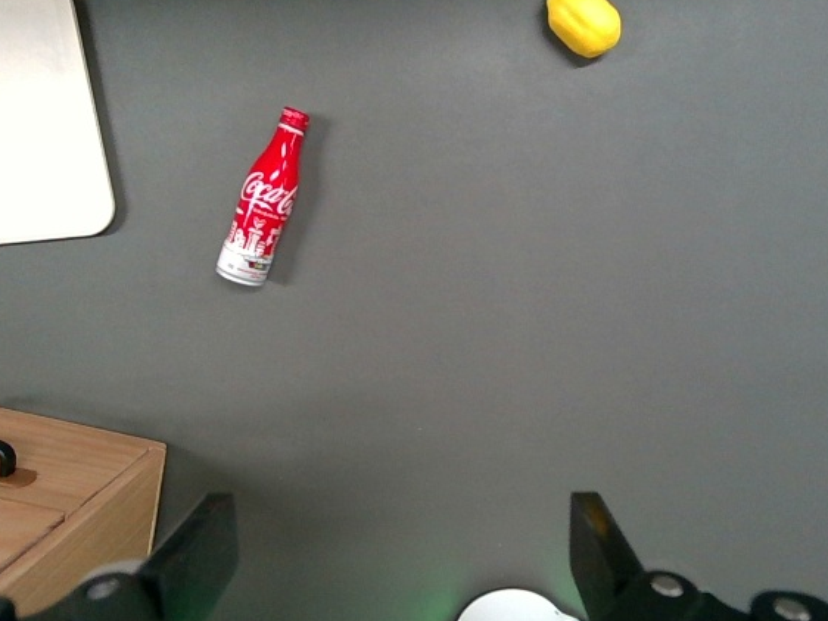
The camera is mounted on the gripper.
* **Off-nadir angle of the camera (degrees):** 12
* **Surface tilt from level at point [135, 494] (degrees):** 88
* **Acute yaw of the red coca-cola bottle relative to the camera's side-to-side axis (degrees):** 67
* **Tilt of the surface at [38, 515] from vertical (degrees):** 2
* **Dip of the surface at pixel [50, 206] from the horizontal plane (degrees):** 1
